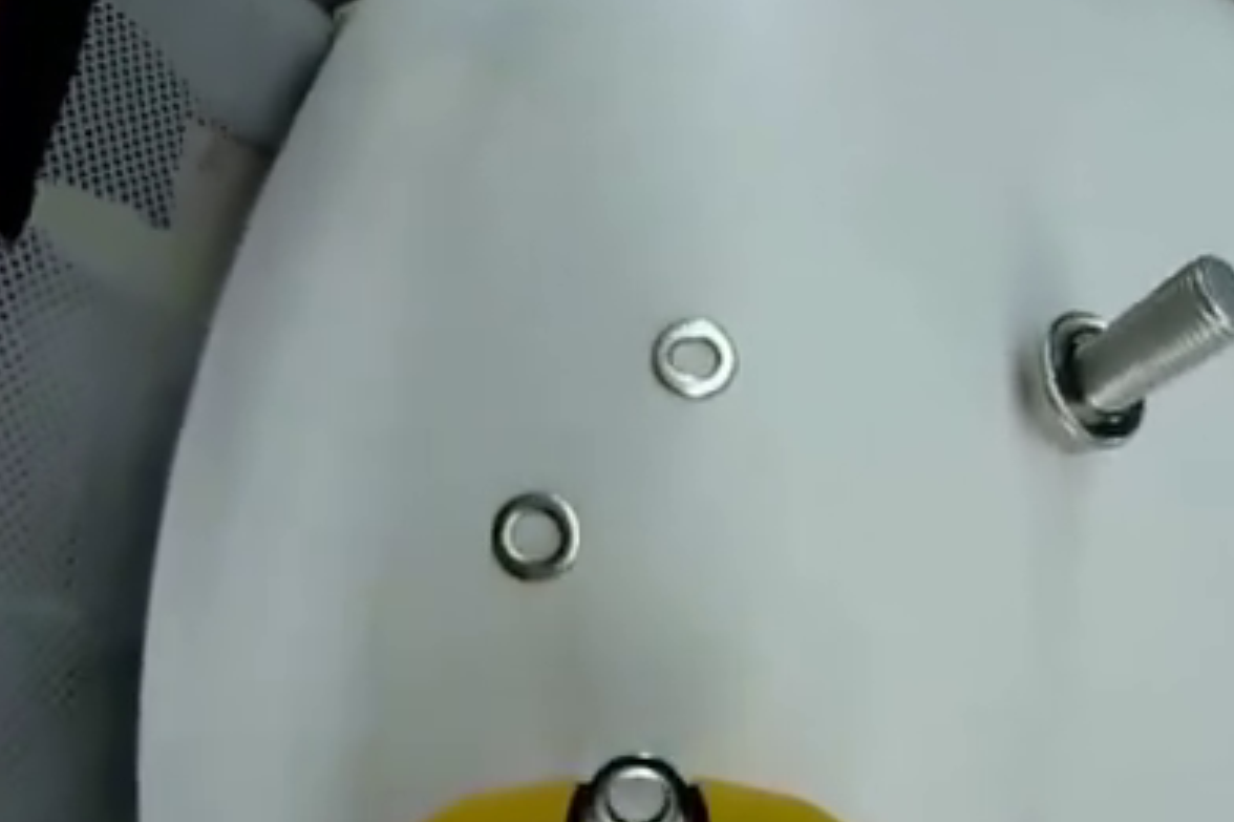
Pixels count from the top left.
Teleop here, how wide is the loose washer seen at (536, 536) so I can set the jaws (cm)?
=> Around 1.9 cm across.
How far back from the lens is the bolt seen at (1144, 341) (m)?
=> Looks like 0.107 m.
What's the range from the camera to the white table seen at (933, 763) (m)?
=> About 0.131 m from the camera.
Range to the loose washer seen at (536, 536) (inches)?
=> 5.7 in.
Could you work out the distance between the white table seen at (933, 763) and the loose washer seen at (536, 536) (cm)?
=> Best guess: 10.4 cm.
